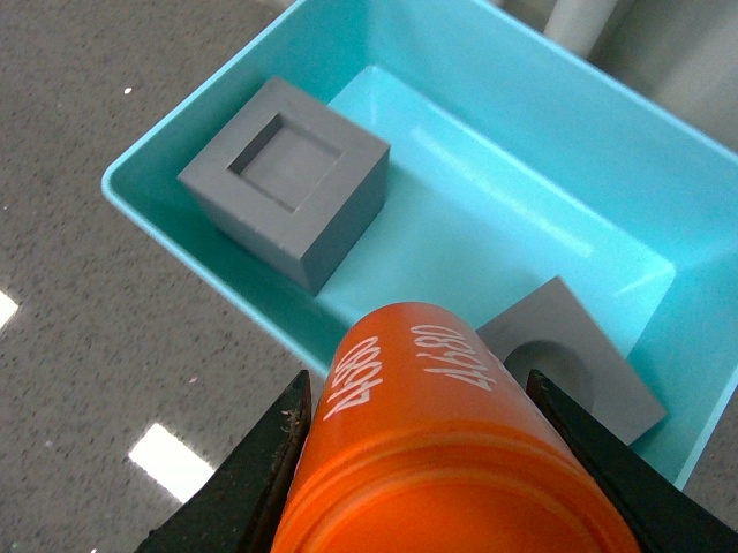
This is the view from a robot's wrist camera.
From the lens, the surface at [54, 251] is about 33 cm away.
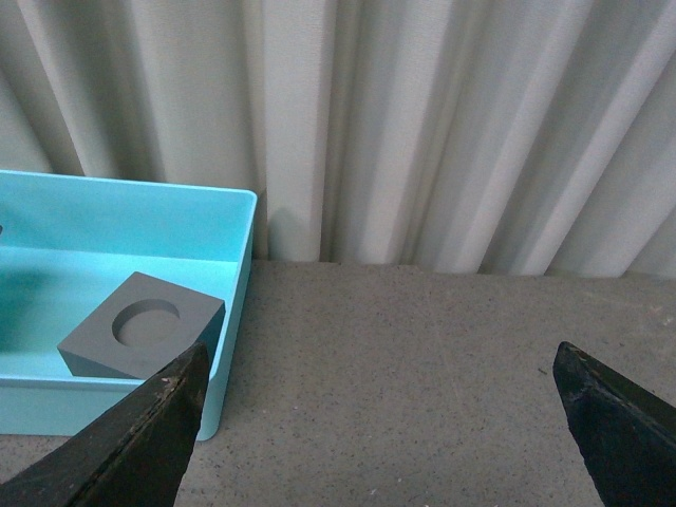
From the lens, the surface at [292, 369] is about 41 cm away.
